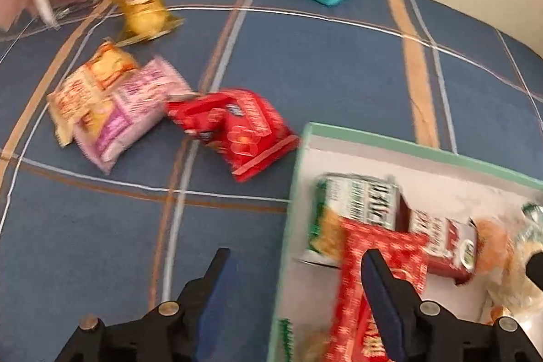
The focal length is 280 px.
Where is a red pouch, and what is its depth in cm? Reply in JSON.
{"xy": [238, 129], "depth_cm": 17.5}
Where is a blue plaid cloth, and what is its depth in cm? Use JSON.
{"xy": [343, 61], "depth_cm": 26.6}
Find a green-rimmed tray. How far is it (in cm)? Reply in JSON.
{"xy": [429, 153], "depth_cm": 20.8}
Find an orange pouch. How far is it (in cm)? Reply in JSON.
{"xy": [92, 88], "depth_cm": 19.4}
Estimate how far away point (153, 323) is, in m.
0.065
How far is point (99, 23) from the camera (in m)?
0.261
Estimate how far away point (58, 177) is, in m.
0.184
